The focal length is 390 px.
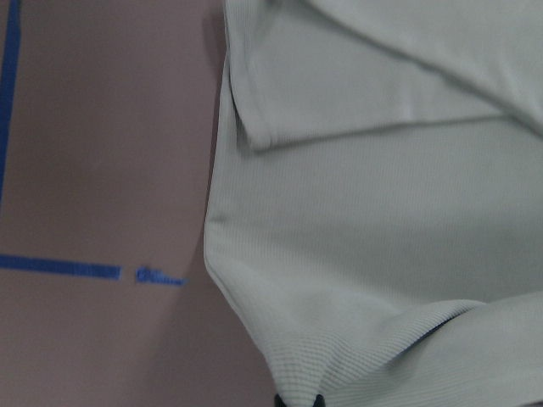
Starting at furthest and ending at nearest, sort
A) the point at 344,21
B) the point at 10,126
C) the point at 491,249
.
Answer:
1. the point at 491,249
2. the point at 344,21
3. the point at 10,126

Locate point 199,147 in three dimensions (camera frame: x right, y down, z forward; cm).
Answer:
(-5.5, -4.4, 29.9)

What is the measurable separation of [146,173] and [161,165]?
0.013 meters

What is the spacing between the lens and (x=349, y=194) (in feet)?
1.033

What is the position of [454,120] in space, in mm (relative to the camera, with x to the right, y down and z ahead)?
(150, -70, 324)

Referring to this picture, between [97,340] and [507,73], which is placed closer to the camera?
[97,340]

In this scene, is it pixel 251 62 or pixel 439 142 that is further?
pixel 439 142

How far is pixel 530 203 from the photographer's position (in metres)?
0.338

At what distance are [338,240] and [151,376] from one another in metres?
0.178

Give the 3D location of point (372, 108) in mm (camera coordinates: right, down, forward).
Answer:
(80, -77, 314)

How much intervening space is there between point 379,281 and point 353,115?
0.444 ft

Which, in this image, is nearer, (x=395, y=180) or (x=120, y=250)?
(x=120, y=250)

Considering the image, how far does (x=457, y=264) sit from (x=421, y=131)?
0.379ft

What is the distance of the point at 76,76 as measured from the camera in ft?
0.934

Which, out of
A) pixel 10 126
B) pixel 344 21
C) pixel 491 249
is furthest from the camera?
pixel 491 249

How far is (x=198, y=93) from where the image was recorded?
298mm

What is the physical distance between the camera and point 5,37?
0.277 meters

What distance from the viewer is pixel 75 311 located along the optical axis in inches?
11.43

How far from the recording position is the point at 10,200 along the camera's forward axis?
0.281 meters

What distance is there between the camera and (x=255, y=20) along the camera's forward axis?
11.78 inches

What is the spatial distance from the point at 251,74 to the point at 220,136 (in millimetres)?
53

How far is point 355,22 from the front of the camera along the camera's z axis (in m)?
0.310

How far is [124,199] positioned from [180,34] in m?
0.130
